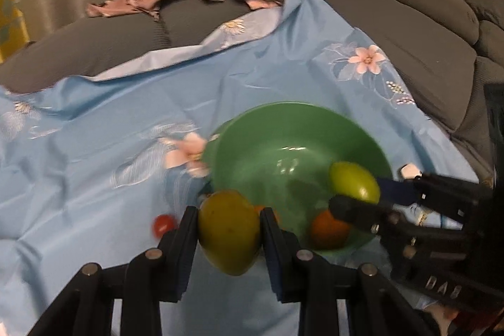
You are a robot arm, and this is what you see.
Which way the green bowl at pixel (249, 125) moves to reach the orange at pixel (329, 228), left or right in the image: right.
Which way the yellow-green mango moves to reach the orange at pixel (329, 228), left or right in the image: right.
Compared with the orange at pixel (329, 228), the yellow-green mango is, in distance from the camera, closer.
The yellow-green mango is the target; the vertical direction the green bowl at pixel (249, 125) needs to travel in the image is down.
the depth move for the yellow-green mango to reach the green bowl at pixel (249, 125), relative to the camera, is farther
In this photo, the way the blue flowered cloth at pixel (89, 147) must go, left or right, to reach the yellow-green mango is right.
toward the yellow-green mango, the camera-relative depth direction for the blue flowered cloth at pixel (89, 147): closer
